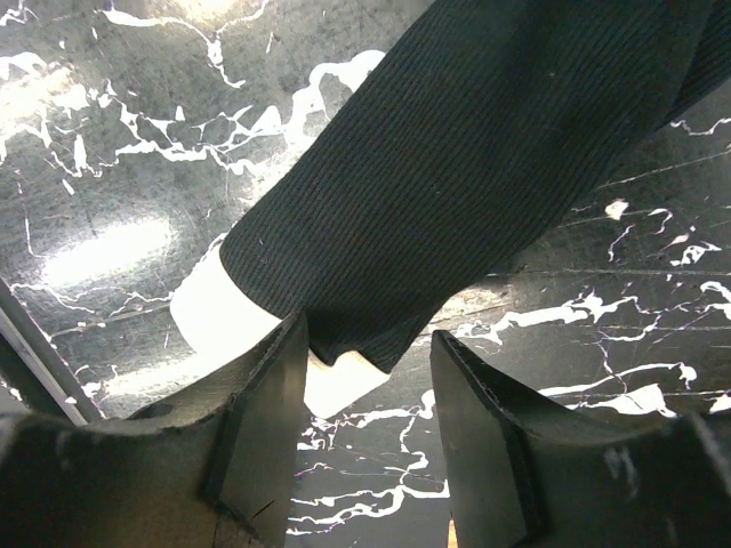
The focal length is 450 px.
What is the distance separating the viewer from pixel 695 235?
0.143m

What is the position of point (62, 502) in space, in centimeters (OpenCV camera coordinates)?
(-2.6, 1.9, 3.8)

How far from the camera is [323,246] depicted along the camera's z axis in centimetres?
13.8

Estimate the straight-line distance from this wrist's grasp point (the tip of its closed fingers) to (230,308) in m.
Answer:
0.048

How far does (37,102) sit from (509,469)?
0.199 meters

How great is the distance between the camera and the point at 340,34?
0.449 ft

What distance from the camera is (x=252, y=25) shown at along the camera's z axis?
0.140 meters

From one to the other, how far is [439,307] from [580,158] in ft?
0.215

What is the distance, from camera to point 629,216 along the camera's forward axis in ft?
0.473

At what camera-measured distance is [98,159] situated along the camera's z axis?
0.560 feet

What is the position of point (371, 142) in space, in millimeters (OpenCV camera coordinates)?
(1, -39, 128)

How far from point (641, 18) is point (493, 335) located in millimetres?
108

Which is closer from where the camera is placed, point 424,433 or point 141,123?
point 141,123

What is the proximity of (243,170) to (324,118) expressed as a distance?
0.036m

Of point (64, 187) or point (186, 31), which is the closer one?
point (186, 31)

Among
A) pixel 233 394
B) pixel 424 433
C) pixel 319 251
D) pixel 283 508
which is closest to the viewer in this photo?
pixel 233 394

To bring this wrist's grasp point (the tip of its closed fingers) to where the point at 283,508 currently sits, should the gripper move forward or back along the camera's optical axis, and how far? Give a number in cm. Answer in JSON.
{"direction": "back", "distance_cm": 3.5}

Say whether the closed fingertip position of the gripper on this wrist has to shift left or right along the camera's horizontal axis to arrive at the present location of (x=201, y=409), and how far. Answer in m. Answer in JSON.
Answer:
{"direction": "left", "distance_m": 0.028}

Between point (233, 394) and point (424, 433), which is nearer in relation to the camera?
point (233, 394)

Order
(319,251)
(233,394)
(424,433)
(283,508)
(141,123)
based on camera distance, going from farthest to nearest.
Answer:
(424,433)
(141,123)
(319,251)
(283,508)
(233,394)

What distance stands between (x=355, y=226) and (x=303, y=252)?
0.063 feet

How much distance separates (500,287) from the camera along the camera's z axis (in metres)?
0.163

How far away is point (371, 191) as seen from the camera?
0.430 ft

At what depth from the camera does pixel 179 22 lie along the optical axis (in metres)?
0.144

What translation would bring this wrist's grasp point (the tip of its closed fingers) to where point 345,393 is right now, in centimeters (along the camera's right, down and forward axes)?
(-0.8, 2.4, 2.1)

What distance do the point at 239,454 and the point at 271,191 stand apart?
89 mm

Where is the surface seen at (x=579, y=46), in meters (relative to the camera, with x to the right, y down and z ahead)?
(0.052, -0.058, 0.111)
